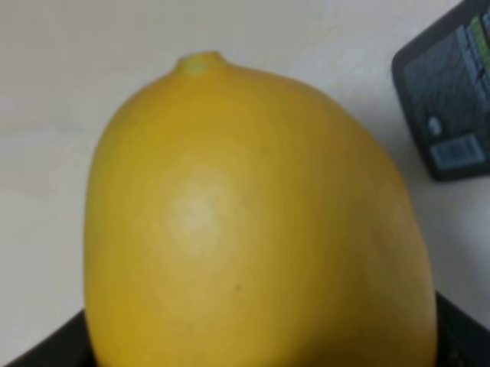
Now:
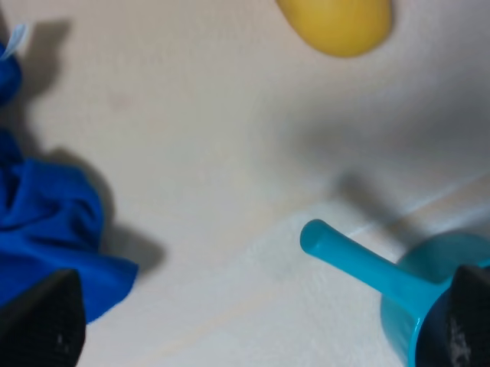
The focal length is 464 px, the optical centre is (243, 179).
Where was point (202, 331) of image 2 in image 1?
out of view
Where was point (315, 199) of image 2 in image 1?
out of view
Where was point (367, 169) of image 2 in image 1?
out of view
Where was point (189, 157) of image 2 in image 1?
out of view
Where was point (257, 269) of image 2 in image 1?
out of view
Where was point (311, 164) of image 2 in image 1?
out of view
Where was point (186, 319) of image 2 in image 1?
out of view
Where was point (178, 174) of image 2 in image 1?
out of view
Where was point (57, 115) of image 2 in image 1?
out of view
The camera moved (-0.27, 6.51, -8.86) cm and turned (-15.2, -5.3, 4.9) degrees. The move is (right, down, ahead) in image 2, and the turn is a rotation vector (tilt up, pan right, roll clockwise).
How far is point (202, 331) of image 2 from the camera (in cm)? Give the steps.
Same point in image 1: out of view, so can't triangulate
Depth by eye ≈ 28.5 cm
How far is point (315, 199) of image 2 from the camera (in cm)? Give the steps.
Same point in image 1: out of view, so can't triangulate
Depth by eye ≈ 28.4 cm
